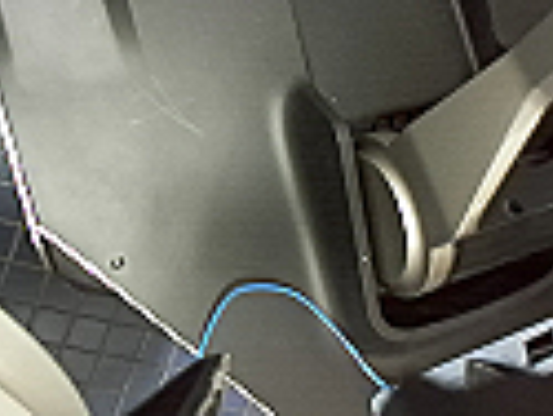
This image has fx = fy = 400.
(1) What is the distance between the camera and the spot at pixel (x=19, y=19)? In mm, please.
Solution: 275 millimeters
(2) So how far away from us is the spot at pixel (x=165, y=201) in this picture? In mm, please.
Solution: 298 millimeters
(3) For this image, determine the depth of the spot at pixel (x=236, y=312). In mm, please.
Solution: 311 millimeters
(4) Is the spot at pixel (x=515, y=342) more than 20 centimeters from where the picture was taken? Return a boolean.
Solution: true
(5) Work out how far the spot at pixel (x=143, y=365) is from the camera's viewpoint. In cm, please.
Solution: 61.1 centimeters
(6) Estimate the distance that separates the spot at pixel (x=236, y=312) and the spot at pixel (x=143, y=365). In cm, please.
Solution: 38.4 centimeters
